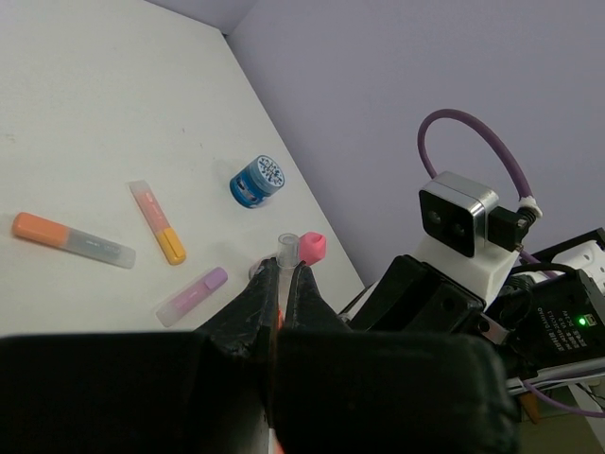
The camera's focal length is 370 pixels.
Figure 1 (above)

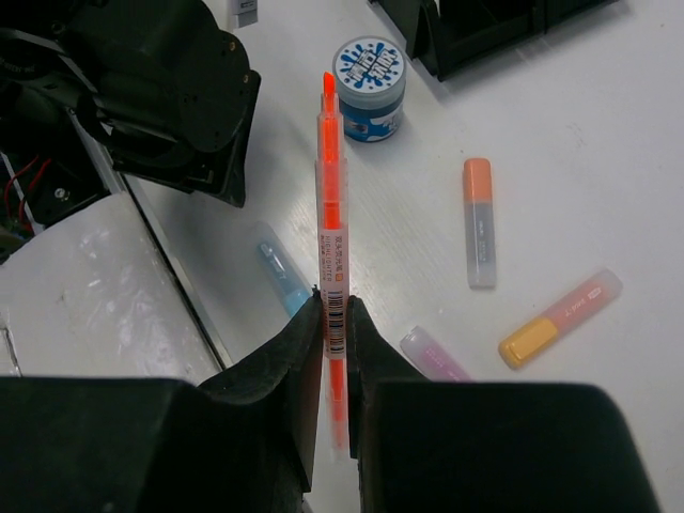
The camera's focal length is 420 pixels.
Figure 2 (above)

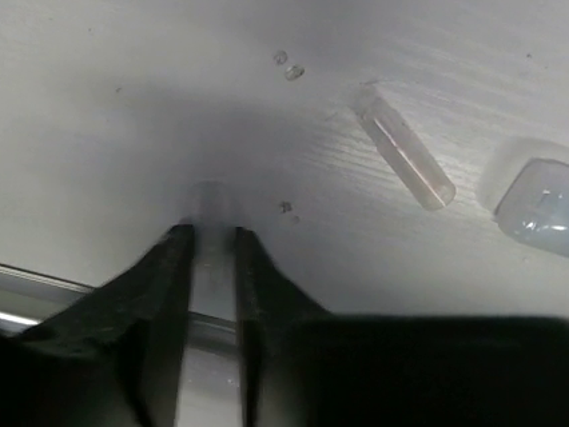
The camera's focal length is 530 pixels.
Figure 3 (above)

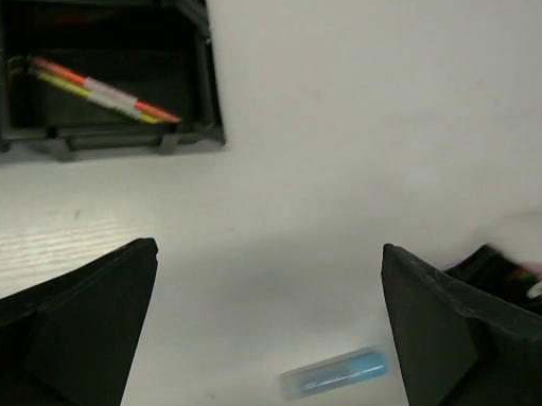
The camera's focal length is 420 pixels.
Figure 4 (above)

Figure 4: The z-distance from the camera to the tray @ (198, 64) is 396 mm.
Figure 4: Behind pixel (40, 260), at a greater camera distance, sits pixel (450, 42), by 186 mm.
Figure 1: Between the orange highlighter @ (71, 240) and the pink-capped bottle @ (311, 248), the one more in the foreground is the orange highlighter.
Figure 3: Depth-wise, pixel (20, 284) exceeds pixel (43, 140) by 25 mm.
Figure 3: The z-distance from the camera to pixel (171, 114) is 128 mm.
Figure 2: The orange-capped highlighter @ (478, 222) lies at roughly 367 mm from the camera.
